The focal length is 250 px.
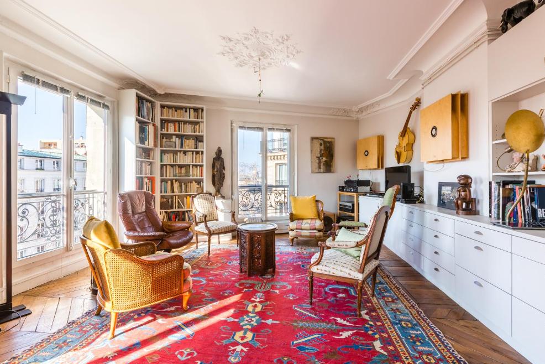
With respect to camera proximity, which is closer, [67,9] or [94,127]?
[67,9]

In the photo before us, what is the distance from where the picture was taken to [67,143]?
3.39 m

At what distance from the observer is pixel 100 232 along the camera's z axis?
1968mm

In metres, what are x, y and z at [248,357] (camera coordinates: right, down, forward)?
(-0.17, 1.25, 1.77)

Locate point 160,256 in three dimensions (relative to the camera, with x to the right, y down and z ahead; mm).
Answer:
(-1093, 725, 2414)

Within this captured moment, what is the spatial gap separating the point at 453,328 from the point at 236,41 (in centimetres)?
376

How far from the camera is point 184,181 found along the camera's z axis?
5.21 m

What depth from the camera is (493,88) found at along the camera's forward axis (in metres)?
2.37

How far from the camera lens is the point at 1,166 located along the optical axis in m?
2.57

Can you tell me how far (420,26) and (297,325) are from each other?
336 centimetres

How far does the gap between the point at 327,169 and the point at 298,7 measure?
162 inches

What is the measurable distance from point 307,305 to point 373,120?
4.78m

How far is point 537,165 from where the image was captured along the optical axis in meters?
2.18

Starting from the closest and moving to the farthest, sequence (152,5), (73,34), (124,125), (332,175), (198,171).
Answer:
(152,5)
(73,34)
(124,125)
(198,171)
(332,175)

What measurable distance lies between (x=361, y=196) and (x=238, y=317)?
3788 mm

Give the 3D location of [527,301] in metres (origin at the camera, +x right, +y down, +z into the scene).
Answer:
(1.81, 0.85, 1.74)

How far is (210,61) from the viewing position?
3.59 metres

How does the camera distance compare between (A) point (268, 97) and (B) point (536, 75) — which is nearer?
(B) point (536, 75)

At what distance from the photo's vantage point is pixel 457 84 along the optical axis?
308 centimetres

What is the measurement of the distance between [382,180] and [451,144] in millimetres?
2658

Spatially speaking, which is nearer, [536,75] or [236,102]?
[536,75]

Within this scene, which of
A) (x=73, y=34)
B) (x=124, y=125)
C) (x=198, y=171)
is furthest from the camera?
(x=198, y=171)

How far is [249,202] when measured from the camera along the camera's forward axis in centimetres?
574
